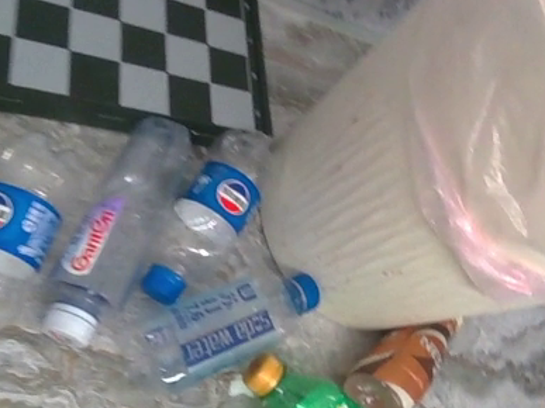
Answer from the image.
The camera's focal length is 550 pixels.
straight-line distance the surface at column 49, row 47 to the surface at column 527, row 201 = 34.3 centimetres.
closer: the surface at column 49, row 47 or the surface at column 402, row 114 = The surface at column 402, row 114.
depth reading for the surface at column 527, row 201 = 28.8 centimetres.
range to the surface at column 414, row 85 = 33.0 centimetres.
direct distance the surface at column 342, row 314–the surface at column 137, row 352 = 18.1 centimetres.
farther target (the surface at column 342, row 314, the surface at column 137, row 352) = The surface at column 342, row 314.
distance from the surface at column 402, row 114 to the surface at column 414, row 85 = 2.0 centimetres.
